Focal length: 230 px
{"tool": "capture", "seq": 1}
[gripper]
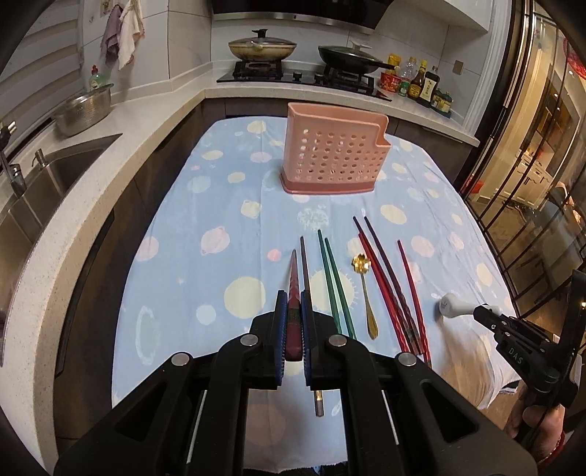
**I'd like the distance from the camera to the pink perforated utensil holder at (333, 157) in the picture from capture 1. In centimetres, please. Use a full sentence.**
The camera sees the pink perforated utensil holder at (333, 157) in the picture from capture 1 at a depth of 34.3 cm.

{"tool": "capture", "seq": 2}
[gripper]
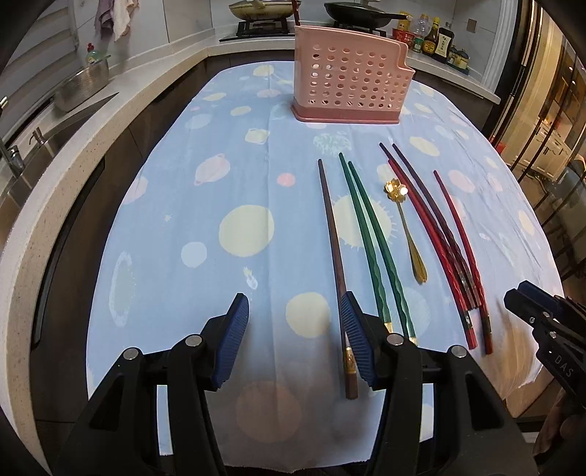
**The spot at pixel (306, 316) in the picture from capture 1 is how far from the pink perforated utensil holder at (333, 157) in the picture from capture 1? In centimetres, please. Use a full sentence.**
Measured in 3D, the distance from the pink perforated utensil holder at (333, 157) in the picture from capture 1 to the spot at pixel (306, 316) in the picture from capture 1 is 30.2 cm.

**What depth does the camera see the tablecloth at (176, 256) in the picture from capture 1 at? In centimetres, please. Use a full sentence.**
From the lens, the tablecloth at (176, 256) in the picture from capture 1 is about 28.1 cm away.

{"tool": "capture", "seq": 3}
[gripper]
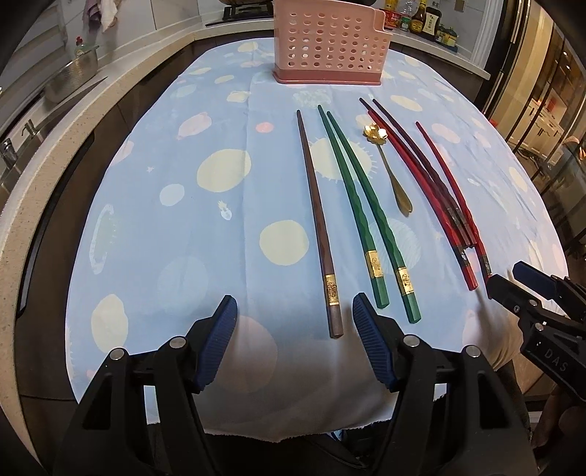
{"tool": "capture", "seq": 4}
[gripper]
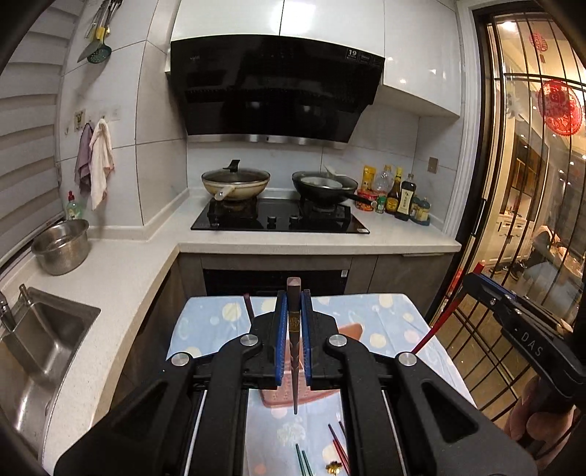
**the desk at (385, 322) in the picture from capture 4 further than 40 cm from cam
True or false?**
true

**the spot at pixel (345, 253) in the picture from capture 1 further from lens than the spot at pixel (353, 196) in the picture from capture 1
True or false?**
false

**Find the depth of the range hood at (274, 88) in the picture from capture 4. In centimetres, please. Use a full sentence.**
The camera sees the range hood at (274, 88) in the picture from capture 4 at a depth of 79.2 cm.

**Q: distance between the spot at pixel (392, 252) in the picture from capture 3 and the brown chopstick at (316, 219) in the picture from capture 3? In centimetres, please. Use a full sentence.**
The direct distance between the spot at pixel (392, 252) in the picture from capture 3 and the brown chopstick at (316, 219) in the picture from capture 3 works out to 6.1 cm.

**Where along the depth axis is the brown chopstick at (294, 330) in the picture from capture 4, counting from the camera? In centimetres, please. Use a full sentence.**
The image puts the brown chopstick at (294, 330) in the picture from capture 4 at a depth of 11.6 cm.

